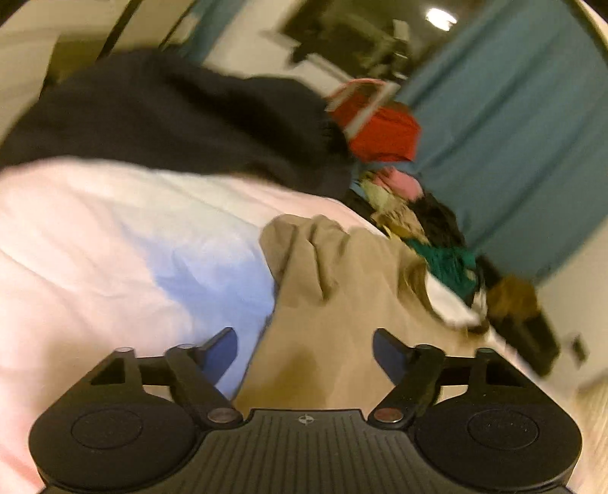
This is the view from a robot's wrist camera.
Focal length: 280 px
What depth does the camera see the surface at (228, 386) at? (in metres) 0.152 m
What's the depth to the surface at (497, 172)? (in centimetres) 120.9 cm
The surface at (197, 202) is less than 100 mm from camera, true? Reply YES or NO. NO
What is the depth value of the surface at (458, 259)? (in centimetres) 105.8 cm
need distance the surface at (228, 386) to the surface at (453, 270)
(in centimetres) 107.1 cm
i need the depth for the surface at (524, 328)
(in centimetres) 93.3 cm
